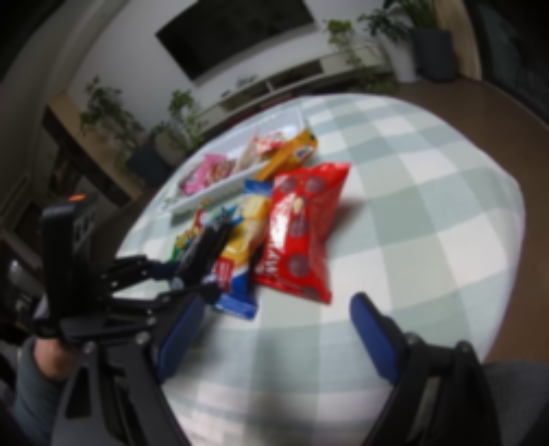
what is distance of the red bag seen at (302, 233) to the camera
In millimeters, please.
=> It's about 152 mm away.
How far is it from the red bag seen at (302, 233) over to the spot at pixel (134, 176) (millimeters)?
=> It comes to 3012 mm.
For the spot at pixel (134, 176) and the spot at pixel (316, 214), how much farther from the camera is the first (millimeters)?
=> The spot at pixel (134, 176) is 2149 mm farther back.
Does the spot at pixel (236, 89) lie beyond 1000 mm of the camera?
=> Yes.
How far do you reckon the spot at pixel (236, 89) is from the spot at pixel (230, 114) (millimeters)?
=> Best guess: 254 mm.
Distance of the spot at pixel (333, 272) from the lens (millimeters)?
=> Maybe 162 mm.
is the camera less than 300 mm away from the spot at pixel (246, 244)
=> Yes.
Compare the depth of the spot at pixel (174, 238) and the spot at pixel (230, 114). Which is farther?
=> The spot at pixel (230, 114), I'd say.
